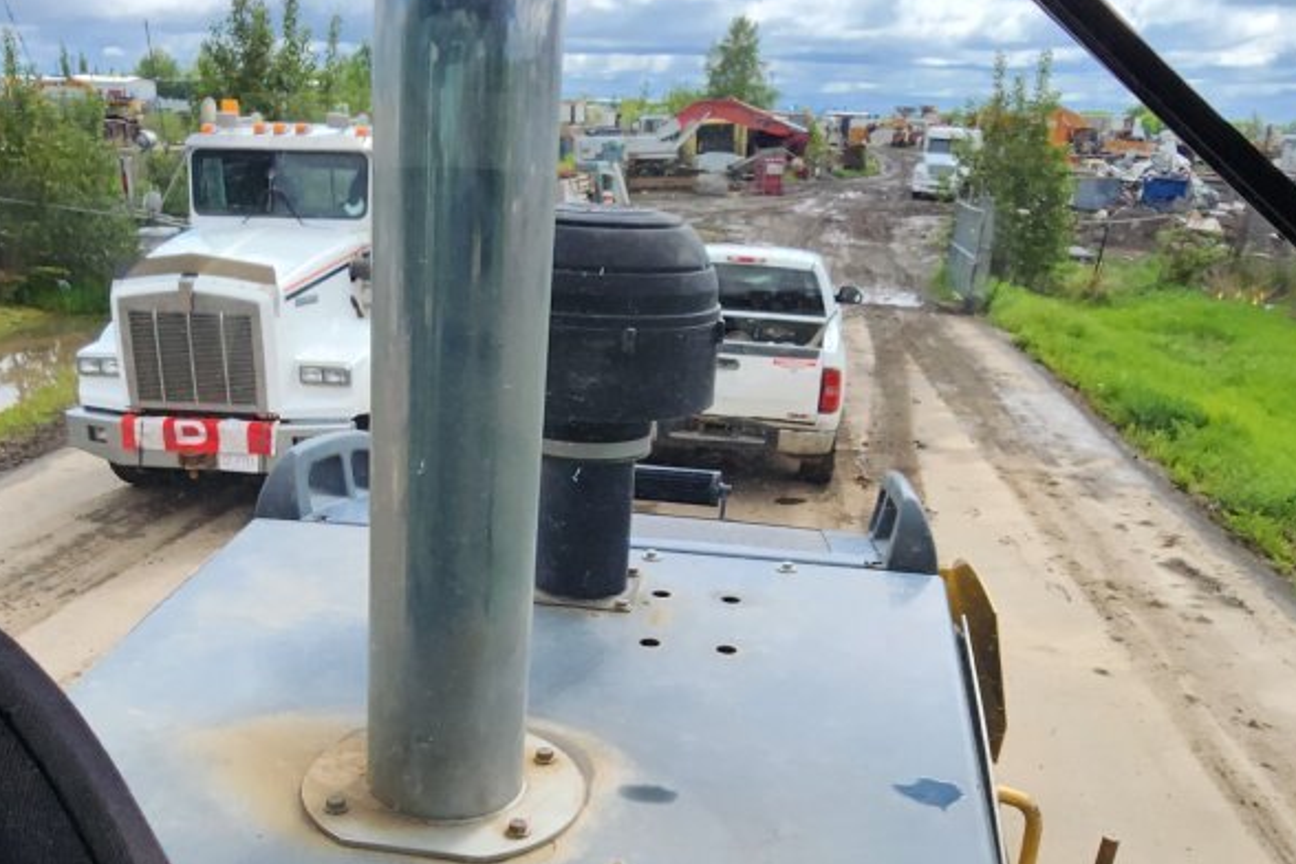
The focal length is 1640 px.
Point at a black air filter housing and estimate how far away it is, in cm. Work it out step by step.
Pixel: (629, 318)
Endpoints: (629, 208), (629, 424)
Span in the image = 424 - 208 = 216 px
True span ≈ 29.0 cm
Depth = focal length * true span / span in the image = 1640 * 29.0 / 216 = 220.2 cm
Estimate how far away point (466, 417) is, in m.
1.800
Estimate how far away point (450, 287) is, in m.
1.736
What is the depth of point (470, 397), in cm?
179.1
